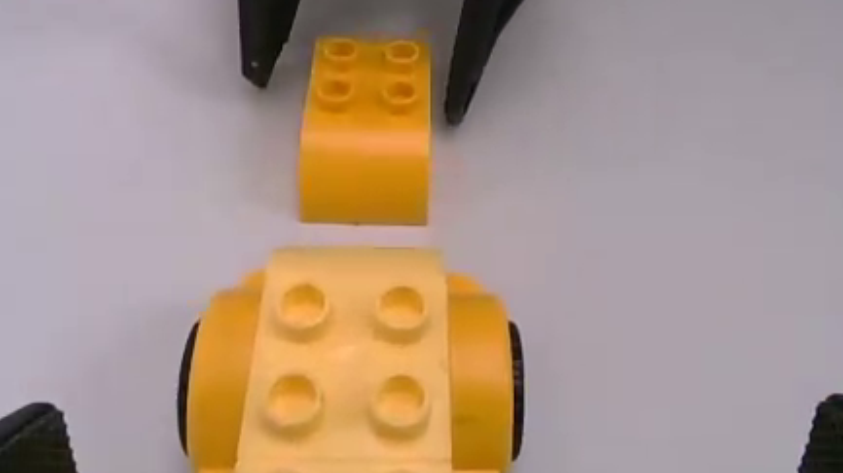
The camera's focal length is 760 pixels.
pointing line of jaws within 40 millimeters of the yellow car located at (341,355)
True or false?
true
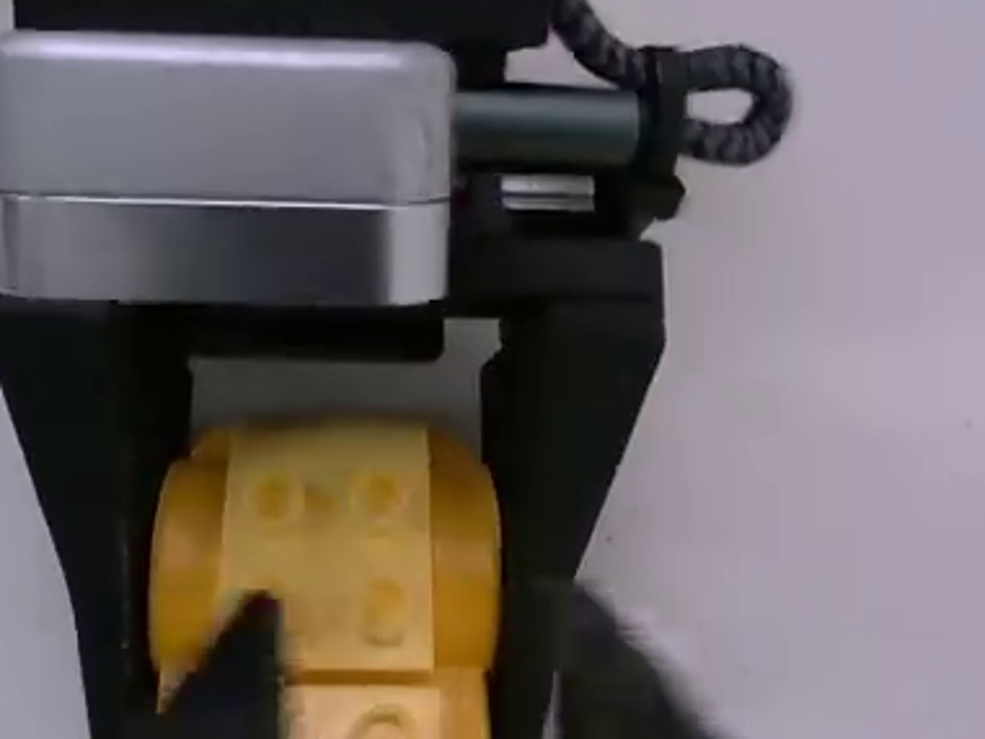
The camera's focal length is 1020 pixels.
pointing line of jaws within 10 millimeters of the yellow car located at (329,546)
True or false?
false
